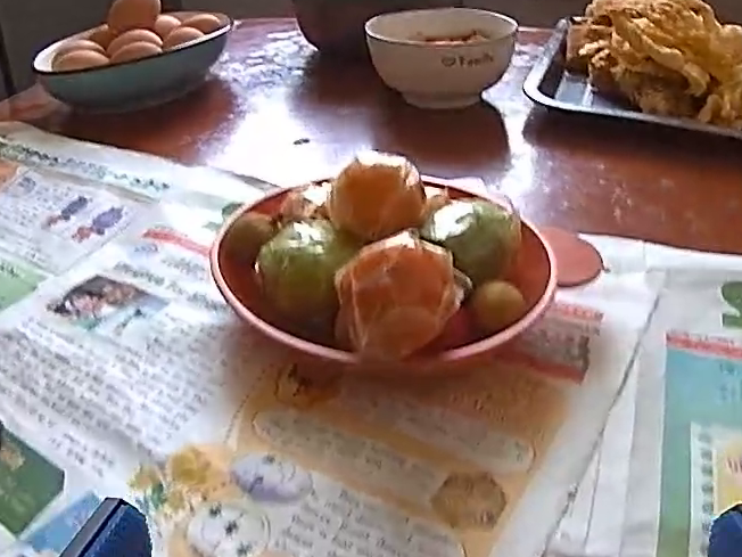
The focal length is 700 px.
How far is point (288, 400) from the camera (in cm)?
26.4
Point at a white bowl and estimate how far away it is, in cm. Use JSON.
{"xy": [438, 57], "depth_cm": 45.8}
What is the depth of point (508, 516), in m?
0.220
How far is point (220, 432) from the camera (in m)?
0.250
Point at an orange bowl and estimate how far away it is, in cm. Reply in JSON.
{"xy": [534, 268], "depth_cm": 29.8}
